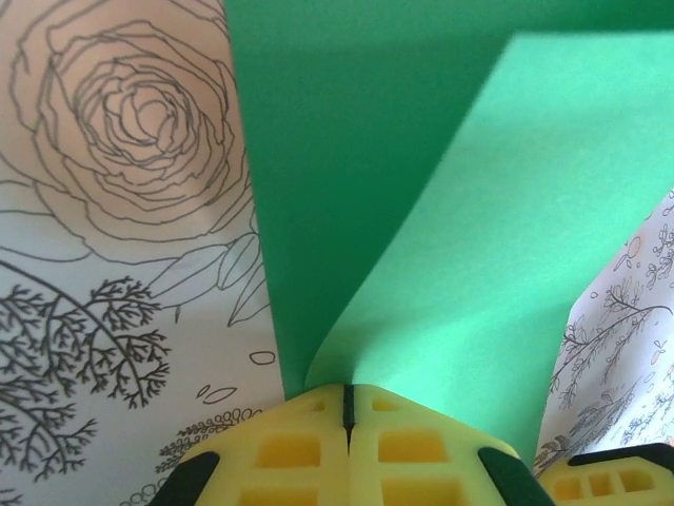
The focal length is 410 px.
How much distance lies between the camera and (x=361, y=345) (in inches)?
3.51

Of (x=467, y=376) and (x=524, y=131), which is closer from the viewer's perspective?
(x=524, y=131)

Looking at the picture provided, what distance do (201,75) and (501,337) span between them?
0.102 metres

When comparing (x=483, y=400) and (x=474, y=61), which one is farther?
(x=483, y=400)

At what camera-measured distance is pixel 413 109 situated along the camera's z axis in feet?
0.242

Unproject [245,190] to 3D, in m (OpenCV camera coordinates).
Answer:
(-0.016, -0.011, 0.069)

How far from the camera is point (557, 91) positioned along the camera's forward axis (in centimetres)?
8.6

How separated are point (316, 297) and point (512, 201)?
5.0 cm

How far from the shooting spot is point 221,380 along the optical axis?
7.6 centimetres

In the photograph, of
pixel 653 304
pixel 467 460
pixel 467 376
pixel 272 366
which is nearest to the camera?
pixel 467 460

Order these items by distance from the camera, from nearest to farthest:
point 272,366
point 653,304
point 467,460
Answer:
point 467,460
point 272,366
point 653,304

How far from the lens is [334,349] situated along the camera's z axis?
8.6cm

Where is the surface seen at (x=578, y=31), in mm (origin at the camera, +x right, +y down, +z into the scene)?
(49, -46, 83)

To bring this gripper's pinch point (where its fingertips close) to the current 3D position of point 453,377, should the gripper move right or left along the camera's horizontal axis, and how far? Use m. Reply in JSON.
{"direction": "right", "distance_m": 0.029}

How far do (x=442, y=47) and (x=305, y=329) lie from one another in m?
0.058

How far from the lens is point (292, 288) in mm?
77

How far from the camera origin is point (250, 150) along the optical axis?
0.067 meters

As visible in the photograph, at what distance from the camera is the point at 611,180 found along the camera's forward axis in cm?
10.7

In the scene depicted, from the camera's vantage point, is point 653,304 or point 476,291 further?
point 653,304

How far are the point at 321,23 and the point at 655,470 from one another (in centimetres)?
18.6

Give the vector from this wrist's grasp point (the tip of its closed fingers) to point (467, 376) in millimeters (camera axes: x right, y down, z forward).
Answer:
(34, 1, 23)

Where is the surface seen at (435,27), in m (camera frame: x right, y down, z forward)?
(0.016, -0.039, 0.070)

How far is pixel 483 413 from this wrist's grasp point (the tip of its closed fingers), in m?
0.058

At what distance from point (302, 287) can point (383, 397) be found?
0.028m

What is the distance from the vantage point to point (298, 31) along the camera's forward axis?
0.203 feet

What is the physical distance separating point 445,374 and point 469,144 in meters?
0.062

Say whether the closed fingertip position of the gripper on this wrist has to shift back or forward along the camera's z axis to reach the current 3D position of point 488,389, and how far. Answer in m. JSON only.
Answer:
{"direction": "forward", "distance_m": 0.031}
